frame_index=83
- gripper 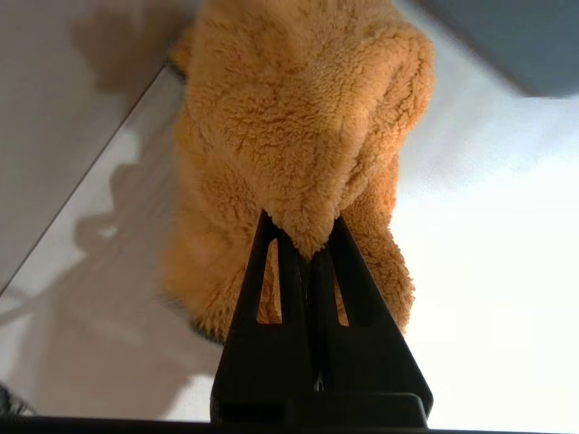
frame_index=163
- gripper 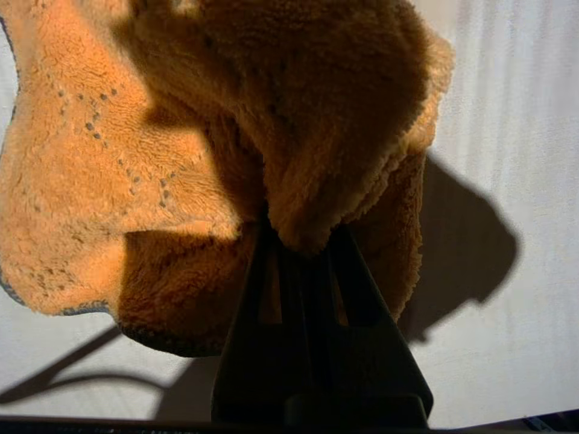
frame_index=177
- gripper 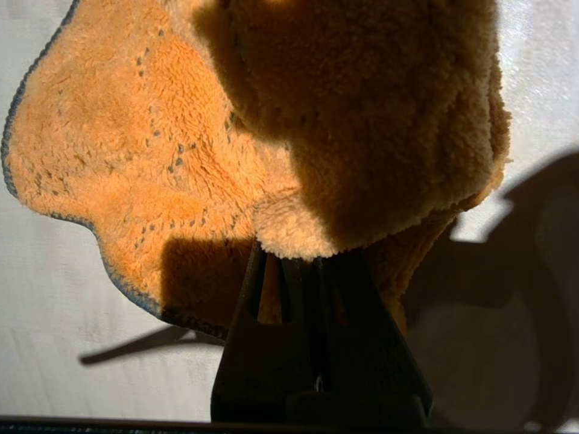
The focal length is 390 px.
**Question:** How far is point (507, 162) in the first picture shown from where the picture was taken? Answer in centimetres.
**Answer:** Roughly 21.4 cm from the viewpoint.

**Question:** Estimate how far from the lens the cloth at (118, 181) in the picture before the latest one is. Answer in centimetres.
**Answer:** I'd estimate 12.2 cm.

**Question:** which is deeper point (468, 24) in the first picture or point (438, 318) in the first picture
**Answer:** That would be point (438, 318) in the first picture.

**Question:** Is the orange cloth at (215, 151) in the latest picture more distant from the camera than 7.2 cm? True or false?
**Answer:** True

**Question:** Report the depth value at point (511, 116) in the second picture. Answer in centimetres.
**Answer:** Close to 15.4 cm.

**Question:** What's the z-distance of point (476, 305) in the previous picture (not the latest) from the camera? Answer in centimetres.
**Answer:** 18.7 cm, roughly.

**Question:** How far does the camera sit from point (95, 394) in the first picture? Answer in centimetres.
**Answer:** Roughly 23.5 cm.

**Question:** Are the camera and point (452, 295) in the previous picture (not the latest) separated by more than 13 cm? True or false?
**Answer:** True

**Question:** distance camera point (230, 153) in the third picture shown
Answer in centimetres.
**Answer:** 11.2 cm.

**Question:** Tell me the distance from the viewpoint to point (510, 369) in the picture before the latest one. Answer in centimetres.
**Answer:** It's roughly 20.4 cm from the lens.

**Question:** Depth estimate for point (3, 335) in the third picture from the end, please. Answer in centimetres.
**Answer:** Maybe 23.2 cm.

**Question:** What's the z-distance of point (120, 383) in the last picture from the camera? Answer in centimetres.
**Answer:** Approximately 18.3 cm.

